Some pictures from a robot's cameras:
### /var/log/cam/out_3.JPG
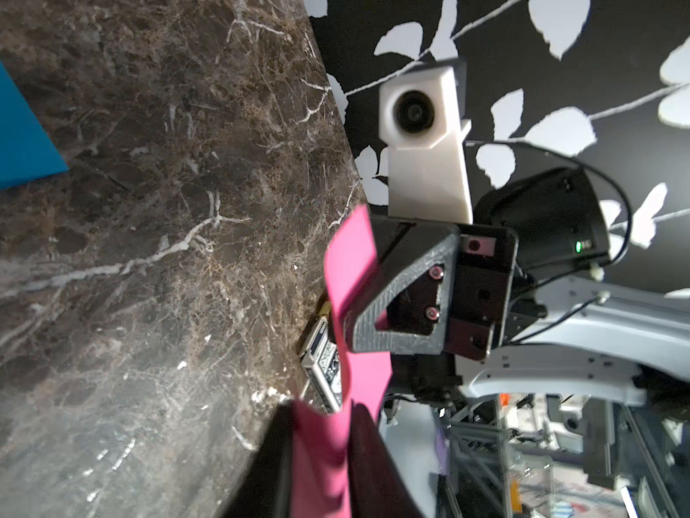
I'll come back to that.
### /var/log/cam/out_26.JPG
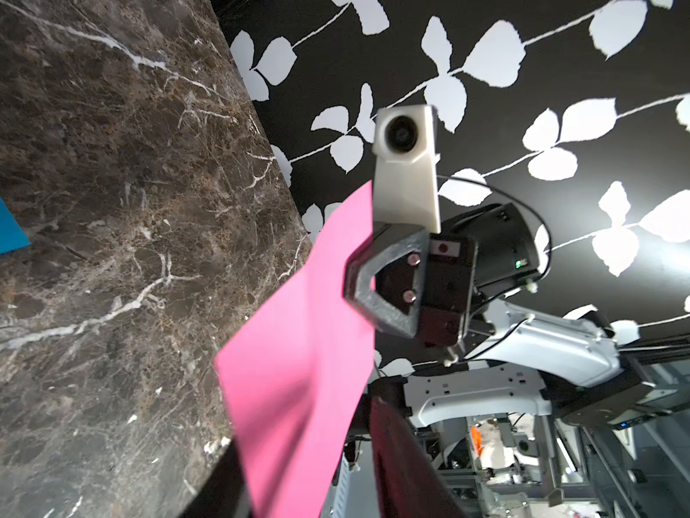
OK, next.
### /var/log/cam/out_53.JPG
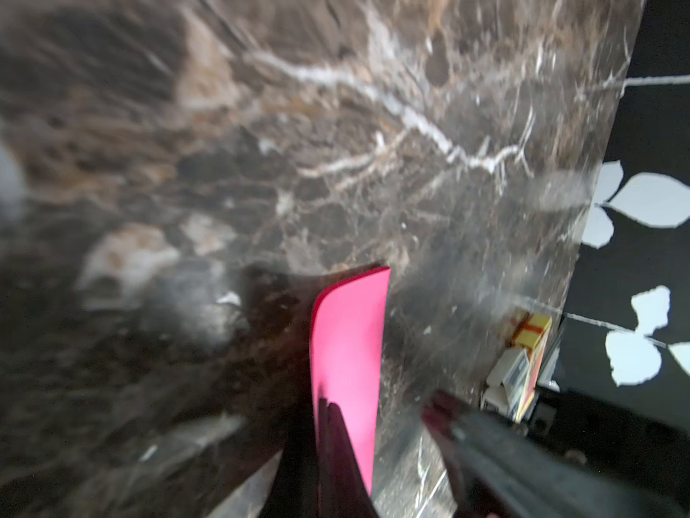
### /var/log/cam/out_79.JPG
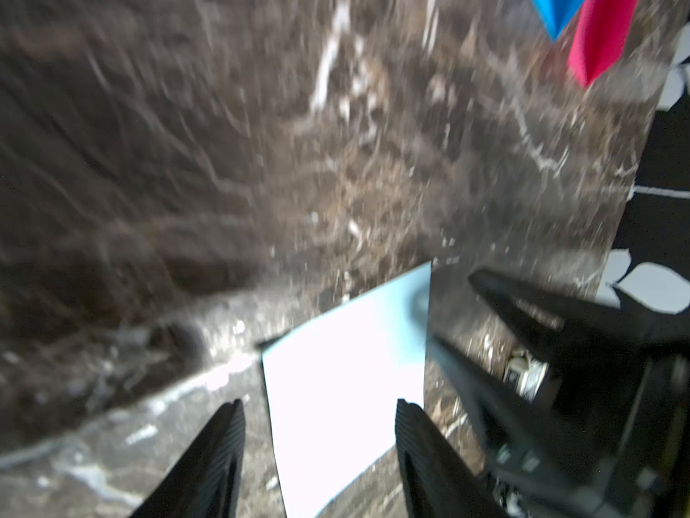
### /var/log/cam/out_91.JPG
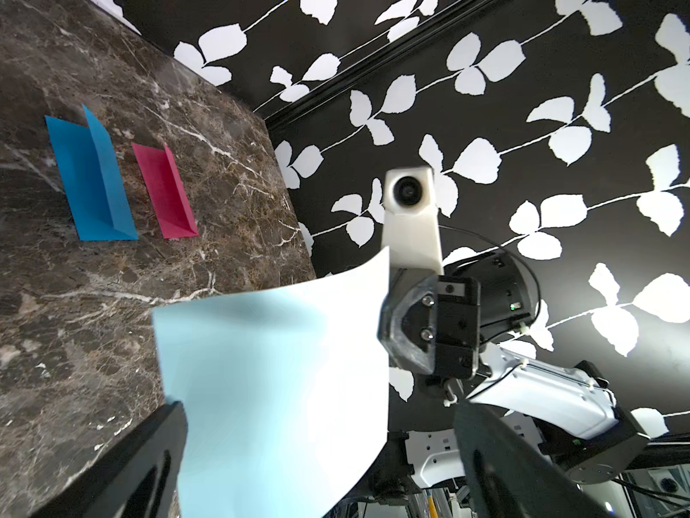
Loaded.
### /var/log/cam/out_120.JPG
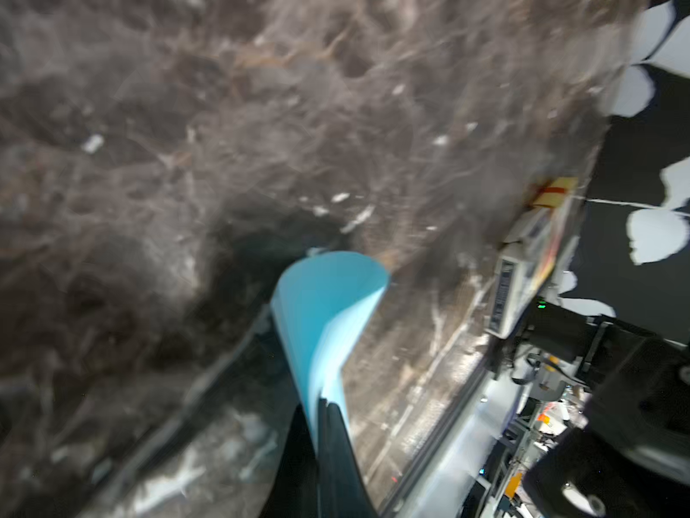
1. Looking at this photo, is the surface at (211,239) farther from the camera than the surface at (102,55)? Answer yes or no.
yes
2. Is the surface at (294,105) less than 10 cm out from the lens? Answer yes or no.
yes
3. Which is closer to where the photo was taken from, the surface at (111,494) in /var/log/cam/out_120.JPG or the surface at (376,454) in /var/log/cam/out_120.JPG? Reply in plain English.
That's the surface at (111,494) in /var/log/cam/out_120.JPG.
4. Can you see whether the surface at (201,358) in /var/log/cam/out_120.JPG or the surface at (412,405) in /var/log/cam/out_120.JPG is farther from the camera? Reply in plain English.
The surface at (412,405) in /var/log/cam/out_120.JPG sits farther back.
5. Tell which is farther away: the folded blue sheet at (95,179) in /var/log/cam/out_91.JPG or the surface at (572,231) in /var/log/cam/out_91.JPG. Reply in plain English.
That would be the surface at (572,231) in /var/log/cam/out_91.JPG.
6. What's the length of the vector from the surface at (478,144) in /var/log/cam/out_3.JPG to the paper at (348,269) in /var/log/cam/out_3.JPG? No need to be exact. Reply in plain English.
I'd say 60 cm.
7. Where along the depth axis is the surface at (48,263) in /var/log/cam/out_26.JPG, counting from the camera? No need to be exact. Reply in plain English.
Estimated at 20 cm.
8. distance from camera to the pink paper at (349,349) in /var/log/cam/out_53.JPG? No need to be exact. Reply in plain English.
The depth is 10 cm.
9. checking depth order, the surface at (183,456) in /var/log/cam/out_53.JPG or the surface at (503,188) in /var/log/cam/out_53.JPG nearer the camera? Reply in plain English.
The surface at (183,456) in /var/log/cam/out_53.JPG is closest.
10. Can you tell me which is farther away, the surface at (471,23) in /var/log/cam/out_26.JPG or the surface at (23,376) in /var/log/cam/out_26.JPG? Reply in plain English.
Farther: the surface at (471,23) in /var/log/cam/out_26.JPG
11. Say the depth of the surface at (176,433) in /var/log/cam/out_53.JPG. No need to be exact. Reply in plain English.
That's 7 cm.
